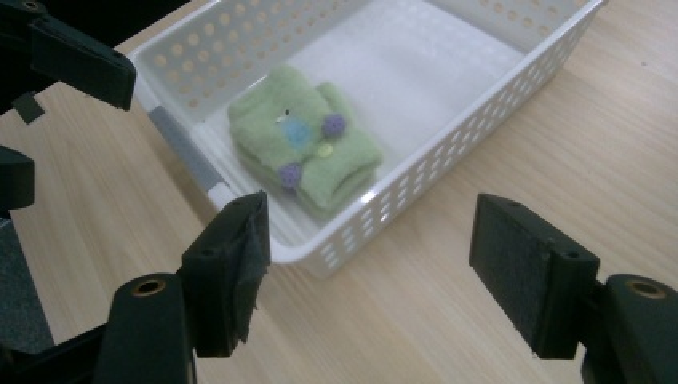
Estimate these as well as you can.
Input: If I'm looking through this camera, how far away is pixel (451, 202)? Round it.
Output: 25 cm
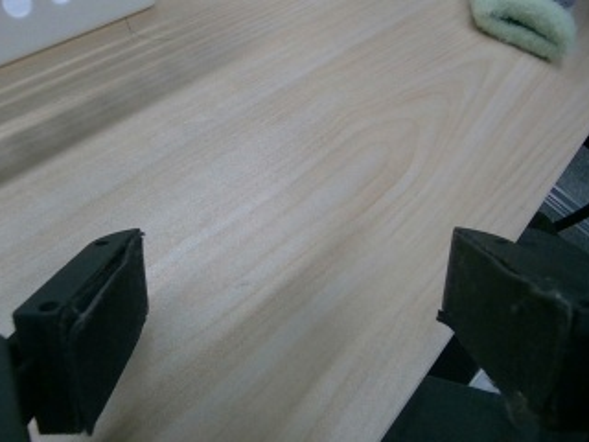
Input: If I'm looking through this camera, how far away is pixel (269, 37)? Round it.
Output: 18 cm
